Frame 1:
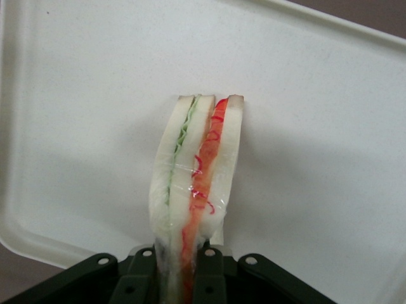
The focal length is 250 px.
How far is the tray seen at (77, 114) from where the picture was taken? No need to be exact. 200 mm.
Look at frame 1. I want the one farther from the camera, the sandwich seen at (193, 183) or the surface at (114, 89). The surface at (114, 89).
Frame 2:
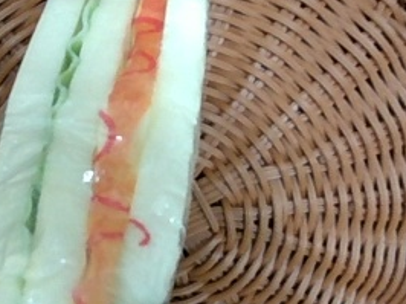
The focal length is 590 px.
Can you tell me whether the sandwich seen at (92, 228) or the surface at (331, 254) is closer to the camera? The sandwich seen at (92, 228).
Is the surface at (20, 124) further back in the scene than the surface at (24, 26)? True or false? False.
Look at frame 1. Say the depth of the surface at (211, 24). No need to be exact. 174 mm.
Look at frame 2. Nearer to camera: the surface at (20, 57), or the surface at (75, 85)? The surface at (75, 85).
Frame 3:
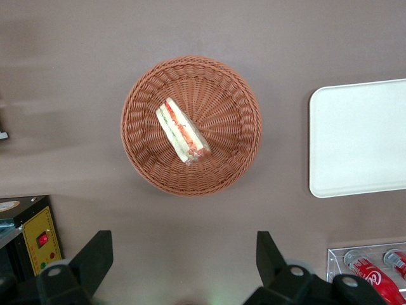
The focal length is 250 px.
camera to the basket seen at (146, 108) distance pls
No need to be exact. 539 mm.
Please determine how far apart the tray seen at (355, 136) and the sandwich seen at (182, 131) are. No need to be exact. 411 mm.
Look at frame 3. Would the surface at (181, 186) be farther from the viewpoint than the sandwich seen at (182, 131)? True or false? True.
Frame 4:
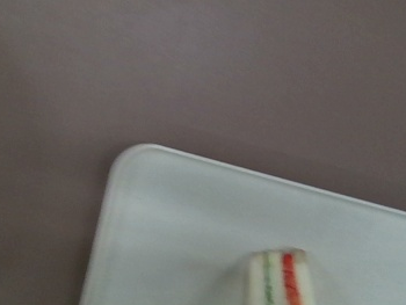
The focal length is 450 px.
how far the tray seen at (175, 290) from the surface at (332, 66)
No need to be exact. 235 mm.
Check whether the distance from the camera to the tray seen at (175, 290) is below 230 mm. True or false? False.
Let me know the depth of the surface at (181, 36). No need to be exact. 372 mm.
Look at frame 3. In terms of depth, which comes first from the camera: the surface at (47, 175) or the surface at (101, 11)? The surface at (101, 11).
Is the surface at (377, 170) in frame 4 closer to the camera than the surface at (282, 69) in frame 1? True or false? False.
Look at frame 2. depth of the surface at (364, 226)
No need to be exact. 223 mm.
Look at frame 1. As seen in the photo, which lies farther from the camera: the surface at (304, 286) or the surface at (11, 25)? The surface at (11, 25).
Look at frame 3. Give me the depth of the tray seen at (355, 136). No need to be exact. 577 mm.
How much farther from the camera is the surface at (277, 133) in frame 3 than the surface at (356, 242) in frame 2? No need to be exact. 349 mm.
